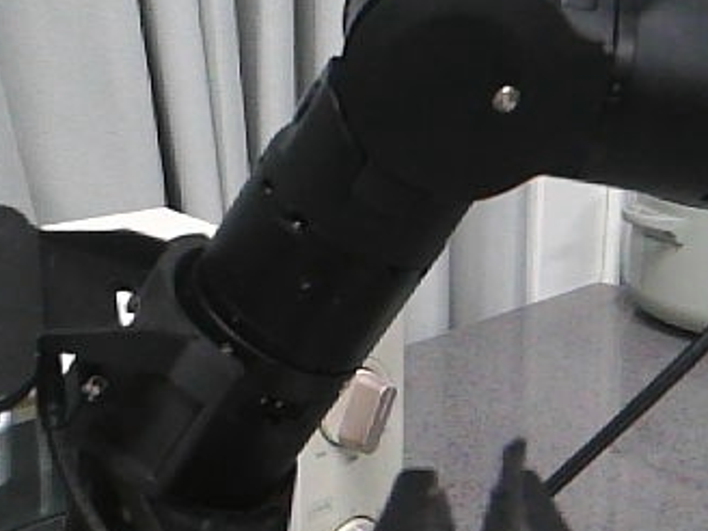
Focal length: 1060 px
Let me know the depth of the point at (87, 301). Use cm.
30.3 centimetres, roughly.
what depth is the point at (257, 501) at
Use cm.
Approximately 31.9 centimetres.
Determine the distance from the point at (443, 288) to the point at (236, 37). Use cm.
Somewhere around 33.0 centimetres.
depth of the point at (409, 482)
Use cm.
I'd say 10.8 centimetres.
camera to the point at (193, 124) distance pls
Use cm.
It's roughly 83.5 centimetres from the lens.
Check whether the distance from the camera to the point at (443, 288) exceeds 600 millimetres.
yes
